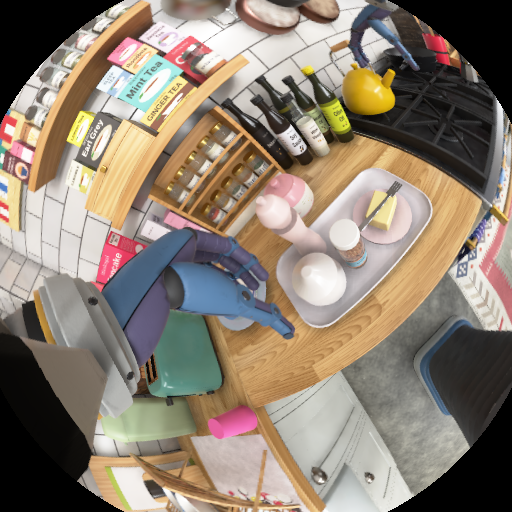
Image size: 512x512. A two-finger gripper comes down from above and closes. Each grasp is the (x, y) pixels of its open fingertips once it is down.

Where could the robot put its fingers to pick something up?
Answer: [[220, 411], [235, 438]]

